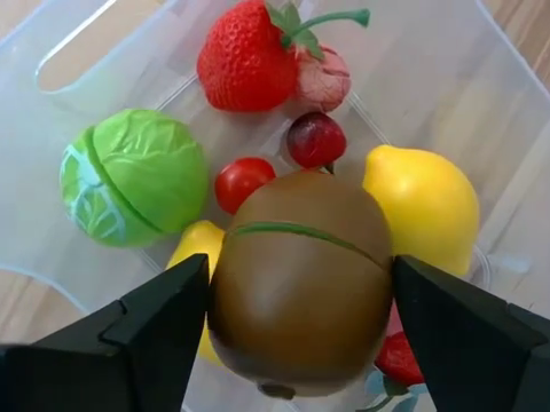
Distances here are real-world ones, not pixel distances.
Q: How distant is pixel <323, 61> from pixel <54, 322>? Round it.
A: I get 0.16 m.
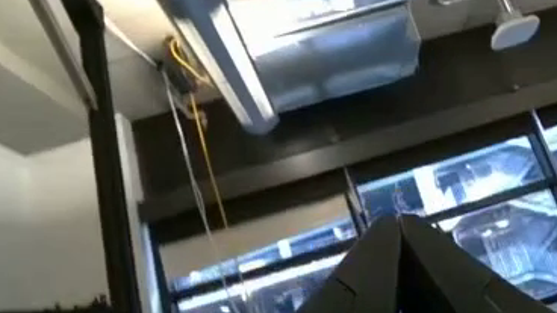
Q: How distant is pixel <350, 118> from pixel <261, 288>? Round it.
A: I get 1.44 m.
